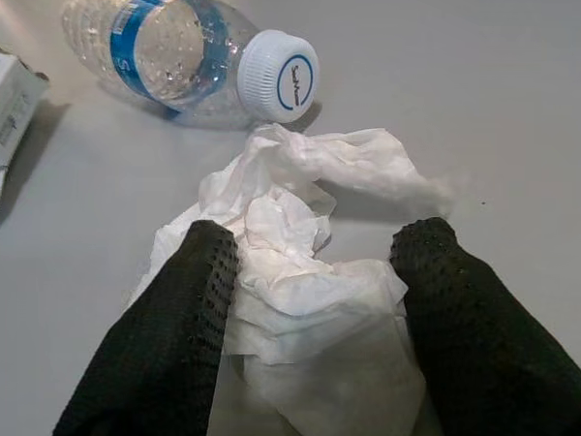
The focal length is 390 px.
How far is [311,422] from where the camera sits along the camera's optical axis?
8.3cm

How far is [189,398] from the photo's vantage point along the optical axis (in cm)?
6.4

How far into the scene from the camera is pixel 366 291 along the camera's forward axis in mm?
83

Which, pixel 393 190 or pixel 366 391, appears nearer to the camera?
pixel 366 391

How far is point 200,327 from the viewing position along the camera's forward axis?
6.7 centimetres

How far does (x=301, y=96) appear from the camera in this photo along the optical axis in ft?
0.499

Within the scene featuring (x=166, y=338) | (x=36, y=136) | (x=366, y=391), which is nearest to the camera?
(x=166, y=338)

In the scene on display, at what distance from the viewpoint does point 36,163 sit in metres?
0.203

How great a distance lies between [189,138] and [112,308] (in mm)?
89

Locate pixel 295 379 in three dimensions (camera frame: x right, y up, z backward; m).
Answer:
(0.001, -0.035, -0.086)

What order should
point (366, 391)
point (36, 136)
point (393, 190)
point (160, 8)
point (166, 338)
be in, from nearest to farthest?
point (166, 338) → point (366, 391) → point (393, 190) → point (160, 8) → point (36, 136)

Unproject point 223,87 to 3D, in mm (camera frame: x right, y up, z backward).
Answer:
(-28, 53, -158)

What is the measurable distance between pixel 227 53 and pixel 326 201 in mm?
76

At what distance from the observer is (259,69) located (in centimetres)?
13.7

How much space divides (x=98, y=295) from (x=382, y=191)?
101mm

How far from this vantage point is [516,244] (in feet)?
0.352

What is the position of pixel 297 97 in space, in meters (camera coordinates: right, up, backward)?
(0.003, 0.047, -0.150)

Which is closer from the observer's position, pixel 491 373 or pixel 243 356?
pixel 491 373

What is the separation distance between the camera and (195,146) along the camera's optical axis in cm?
18.1

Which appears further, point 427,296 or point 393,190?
point 393,190

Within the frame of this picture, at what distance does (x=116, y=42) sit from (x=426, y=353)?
0.176 meters

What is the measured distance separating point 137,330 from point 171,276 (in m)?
0.013

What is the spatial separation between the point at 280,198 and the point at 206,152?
74 millimetres
